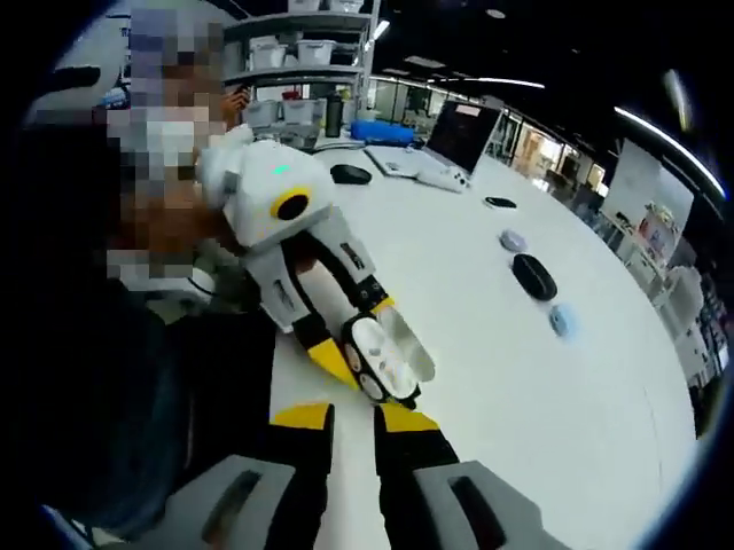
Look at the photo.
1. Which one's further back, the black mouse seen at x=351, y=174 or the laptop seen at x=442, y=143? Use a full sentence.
From the camera's viewpoint, the farther of the black mouse seen at x=351, y=174 and the laptop seen at x=442, y=143 is the laptop.
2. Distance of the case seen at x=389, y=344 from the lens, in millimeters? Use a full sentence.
The z-distance from the camera to the case seen at x=389, y=344 is 163 millimeters.
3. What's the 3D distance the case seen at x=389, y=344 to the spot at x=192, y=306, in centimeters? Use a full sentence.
As the crow flies, the case seen at x=389, y=344 to the spot at x=192, y=306 is 36.9 centimeters.
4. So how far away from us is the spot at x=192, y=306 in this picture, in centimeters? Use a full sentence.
The range from the camera to the spot at x=192, y=306 is 35.6 centimeters.
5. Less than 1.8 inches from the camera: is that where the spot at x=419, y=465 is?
Nope.
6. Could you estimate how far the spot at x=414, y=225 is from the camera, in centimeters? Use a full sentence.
The distance from the camera to the spot at x=414, y=225 is 38.2 centimeters.
